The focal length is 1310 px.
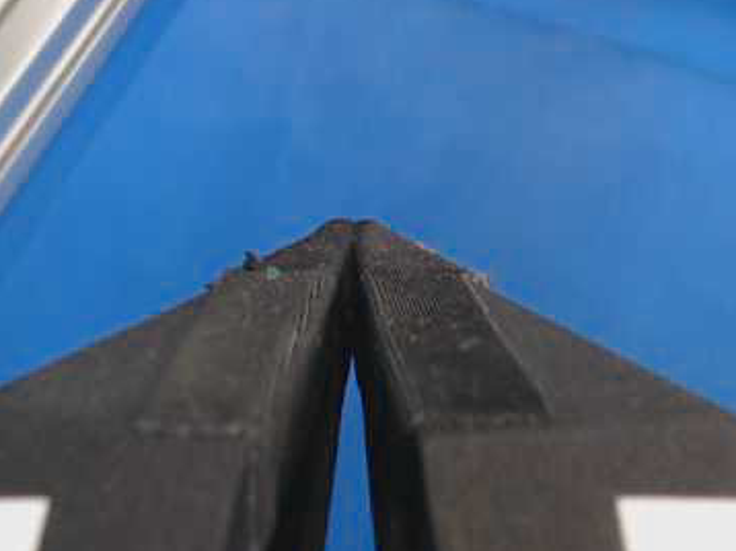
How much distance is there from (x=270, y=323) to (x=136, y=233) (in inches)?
6.83

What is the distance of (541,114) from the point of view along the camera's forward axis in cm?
30.1

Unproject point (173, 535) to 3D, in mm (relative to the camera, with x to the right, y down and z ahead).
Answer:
(-10, 14, 69)

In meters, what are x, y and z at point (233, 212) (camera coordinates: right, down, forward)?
(-0.029, -0.013, 0.279)

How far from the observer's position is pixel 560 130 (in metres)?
0.30

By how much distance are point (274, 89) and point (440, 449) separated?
0.758ft

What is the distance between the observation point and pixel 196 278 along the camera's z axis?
0.881ft

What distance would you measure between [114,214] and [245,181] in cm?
2.9

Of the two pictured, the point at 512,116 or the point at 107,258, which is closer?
the point at 107,258

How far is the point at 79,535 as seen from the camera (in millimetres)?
69

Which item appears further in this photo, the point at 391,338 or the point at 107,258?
the point at 107,258

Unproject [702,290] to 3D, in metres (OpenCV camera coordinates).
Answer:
(0.070, 0.003, 0.276)

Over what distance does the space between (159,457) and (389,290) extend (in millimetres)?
48

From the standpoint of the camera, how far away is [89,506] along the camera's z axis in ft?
0.23

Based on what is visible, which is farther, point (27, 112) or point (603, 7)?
point (603, 7)

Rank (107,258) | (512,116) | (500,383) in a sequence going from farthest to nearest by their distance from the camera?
(512,116) → (107,258) → (500,383)

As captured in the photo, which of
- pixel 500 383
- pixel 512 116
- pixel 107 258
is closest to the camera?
pixel 500 383

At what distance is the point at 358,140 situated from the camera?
292 mm

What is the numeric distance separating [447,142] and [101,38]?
0.270ft

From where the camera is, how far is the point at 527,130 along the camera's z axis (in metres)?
0.30

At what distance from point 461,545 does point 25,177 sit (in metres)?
0.23

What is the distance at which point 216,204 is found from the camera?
0.918ft

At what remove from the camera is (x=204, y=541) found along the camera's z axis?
0.07 metres
